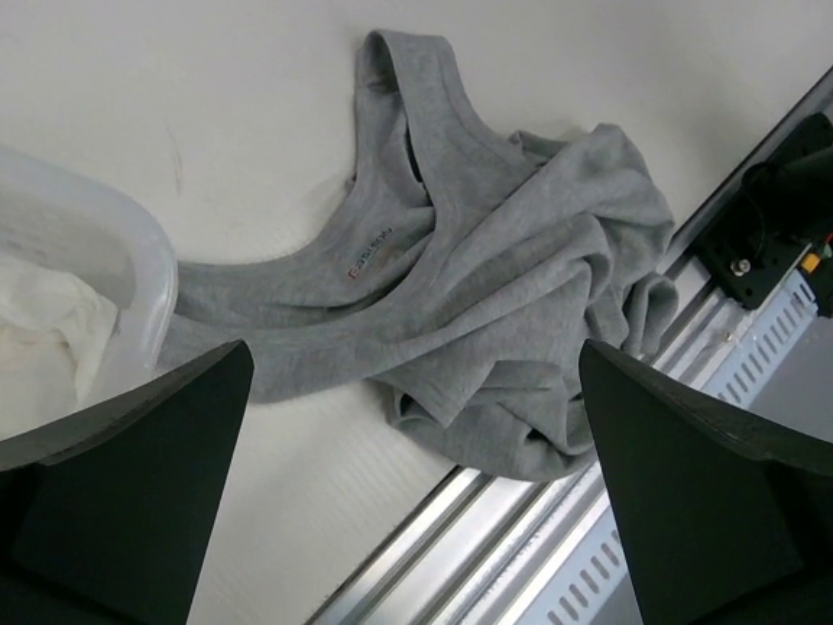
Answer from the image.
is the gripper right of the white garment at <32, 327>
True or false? True
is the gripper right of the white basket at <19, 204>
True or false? True
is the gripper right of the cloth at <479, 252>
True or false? False
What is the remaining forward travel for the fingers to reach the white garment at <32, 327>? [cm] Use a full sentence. Along where the gripper points, the separation between its tips and the white garment at <32, 327> is 4.5 cm.
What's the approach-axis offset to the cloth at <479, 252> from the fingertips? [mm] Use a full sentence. Projected onto the approach axis, the distance from the fingertips to the cloth at <479, 252> comes to 123 mm.
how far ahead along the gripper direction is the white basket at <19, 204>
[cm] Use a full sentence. The approach depth from the fingertips to the white basket at <19, 204> is about 7.3 cm.
